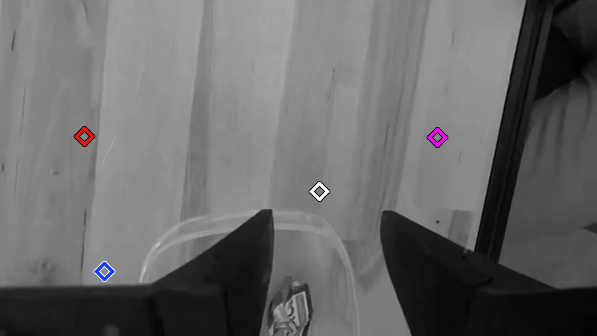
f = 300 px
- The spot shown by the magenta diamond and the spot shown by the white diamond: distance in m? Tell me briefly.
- Best guess: 0.083 m.
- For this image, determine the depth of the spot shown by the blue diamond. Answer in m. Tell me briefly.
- Estimated at 0.182 m.
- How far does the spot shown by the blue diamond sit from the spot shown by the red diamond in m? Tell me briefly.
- Approximately 0.081 m.
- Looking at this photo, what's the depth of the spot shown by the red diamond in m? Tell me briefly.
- Roughly 0.173 m.
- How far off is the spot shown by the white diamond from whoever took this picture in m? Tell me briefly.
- 0.183 m or so.
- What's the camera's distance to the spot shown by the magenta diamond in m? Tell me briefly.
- Somewhere near 0.192 m.
